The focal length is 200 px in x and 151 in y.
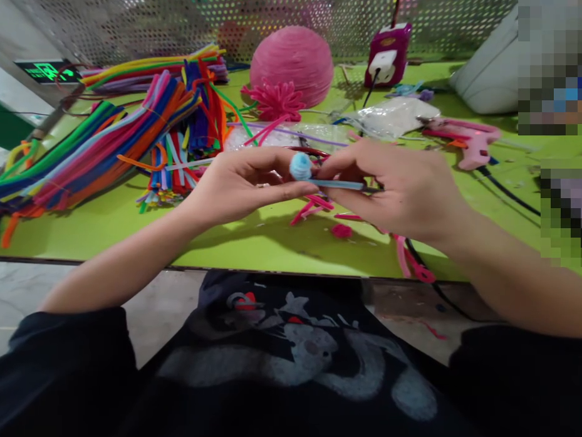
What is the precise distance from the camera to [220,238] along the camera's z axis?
253 millimetres

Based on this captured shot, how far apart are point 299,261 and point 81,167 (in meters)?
0.346

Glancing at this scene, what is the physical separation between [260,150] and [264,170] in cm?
4.7

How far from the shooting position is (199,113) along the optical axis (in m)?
0.317

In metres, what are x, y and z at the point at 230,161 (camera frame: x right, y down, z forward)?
(-0.048, -0.059, 0.149)

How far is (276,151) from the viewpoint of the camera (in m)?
0.157

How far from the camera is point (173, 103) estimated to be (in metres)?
0.276

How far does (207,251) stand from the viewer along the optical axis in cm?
24.2

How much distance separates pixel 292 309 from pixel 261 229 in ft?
0.541

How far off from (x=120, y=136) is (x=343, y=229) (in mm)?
359

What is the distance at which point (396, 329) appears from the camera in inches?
39.94

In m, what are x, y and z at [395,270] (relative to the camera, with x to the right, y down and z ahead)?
(0.121, 0.082, 0.251)

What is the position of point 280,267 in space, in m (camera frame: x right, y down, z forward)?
(-0.014, 0.081, 0.242)

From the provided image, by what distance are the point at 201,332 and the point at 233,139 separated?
364 millimetres

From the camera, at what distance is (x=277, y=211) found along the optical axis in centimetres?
28.2

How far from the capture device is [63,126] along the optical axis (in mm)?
357

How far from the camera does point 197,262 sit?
0.771 feet

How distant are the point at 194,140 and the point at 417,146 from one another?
36.8cm
